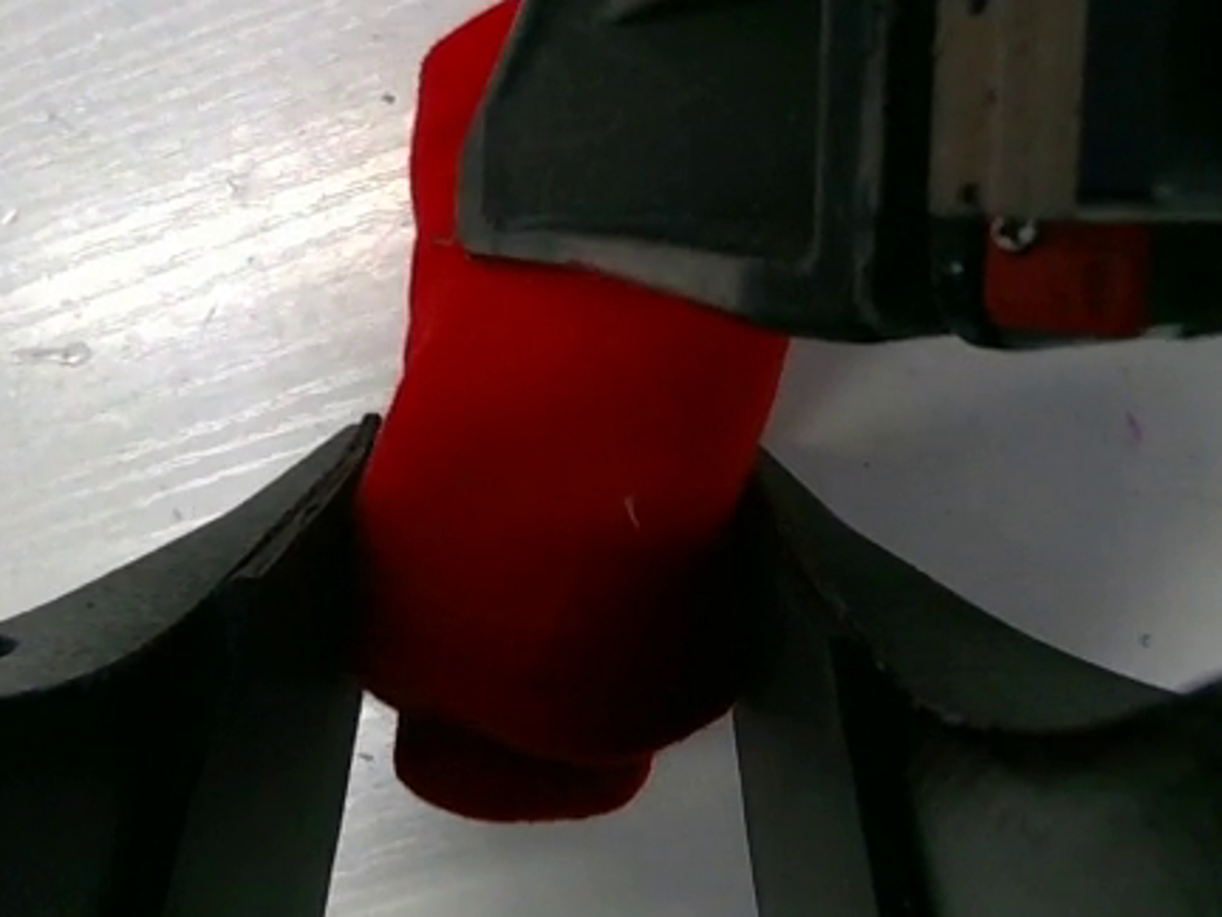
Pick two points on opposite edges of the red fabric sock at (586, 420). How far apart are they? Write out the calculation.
True size ≈ 3.9 cm
Edges: (396, 396), (755, 442)
Size in pixels = √((755 − 396)² + (442 − 396)²) = 362 px
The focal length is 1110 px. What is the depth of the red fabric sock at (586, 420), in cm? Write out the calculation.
Depth = focal length × true size ÷ size in pixels = 1110 × 3.9 ÷ 362 = 12.0 cm
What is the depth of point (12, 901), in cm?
5.9
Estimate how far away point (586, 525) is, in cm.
11.2
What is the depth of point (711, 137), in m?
0.085
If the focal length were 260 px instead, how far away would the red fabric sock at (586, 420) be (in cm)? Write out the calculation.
Depth = focal length × true size ÷ size in pixels = 260 × 3.9 ÷ 362 = 2.8 cm
